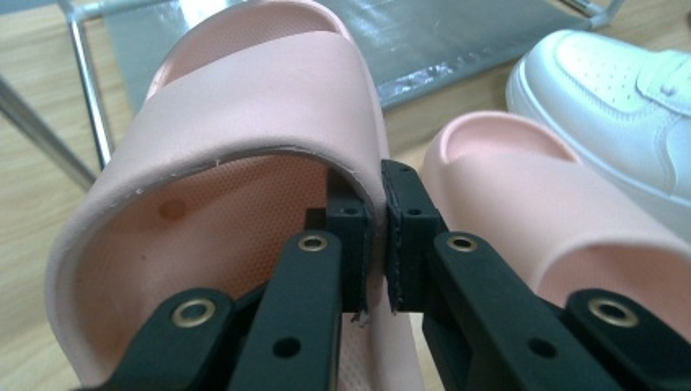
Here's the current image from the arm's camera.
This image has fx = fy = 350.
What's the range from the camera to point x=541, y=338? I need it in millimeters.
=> Approximately 51 mm.
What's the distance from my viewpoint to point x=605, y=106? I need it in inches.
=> Approximately 8.5 in.
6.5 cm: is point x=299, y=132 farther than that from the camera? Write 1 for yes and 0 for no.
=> 1
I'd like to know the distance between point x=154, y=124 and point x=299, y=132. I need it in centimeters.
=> Approximately 4.4 cm.
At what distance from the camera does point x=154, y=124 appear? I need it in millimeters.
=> Approximately 98 mm.
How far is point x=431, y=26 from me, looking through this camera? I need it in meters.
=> Approximately 0.351 m.
